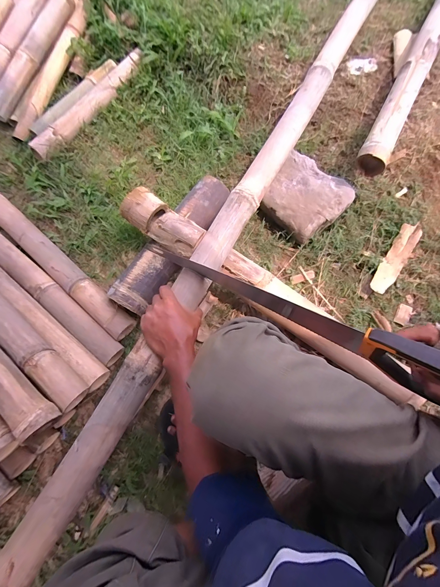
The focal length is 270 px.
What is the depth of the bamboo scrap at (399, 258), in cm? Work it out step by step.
Endpoints: (418, 223), (376, 293)
True size ≈ 21.8 cm
Apparent size = √((418 - 376)² + (293 - 223)²) = 82 px
Distance = focal length · true size / apparent size = 270 · 21.8 / 82 = 71.8 cm
